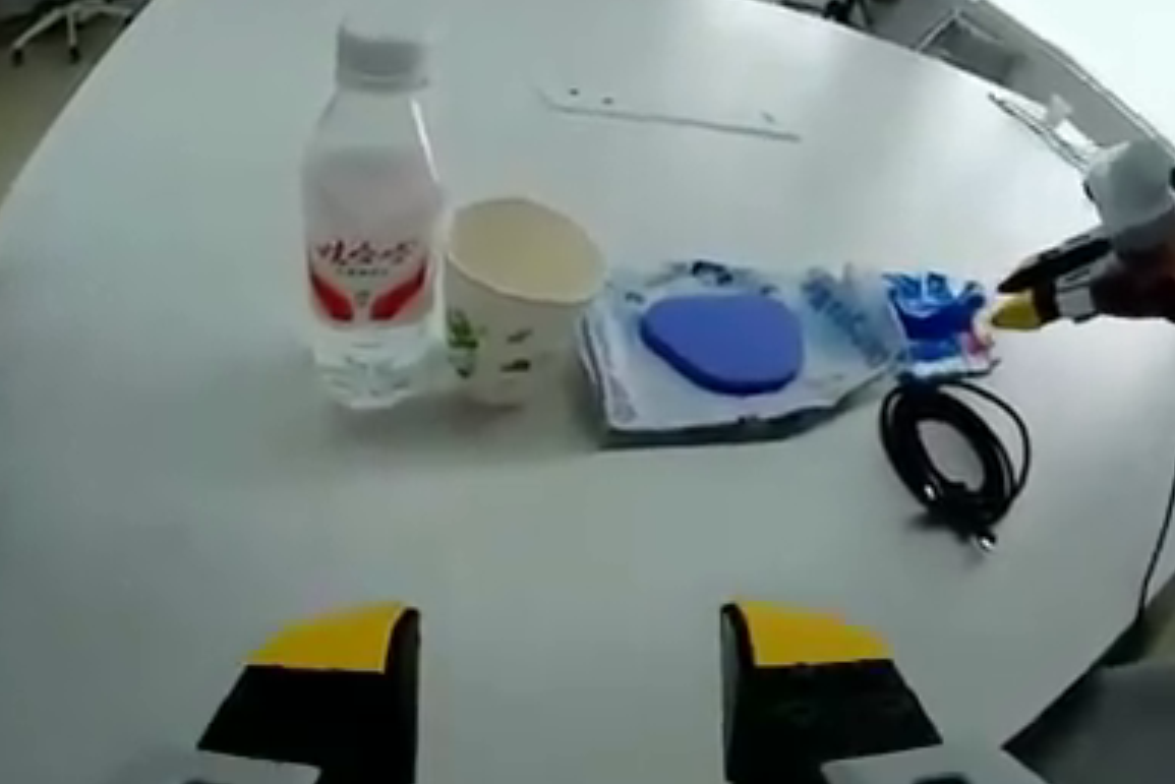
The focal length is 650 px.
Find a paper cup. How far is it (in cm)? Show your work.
Location: (523, 269)
Edge pixels: (524, 199), (524, 401)
Apparent size = 401 - 199 = 202 px
Real size: about 9.6 cm
Distance = focal length * real size / apparent size = 650 * 9.6 / 202 = 30.9 cm
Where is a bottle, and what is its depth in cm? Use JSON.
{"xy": [373, 196], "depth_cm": 21.2}
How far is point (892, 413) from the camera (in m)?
0.368
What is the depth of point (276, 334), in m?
0.311
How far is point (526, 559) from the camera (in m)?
0.260
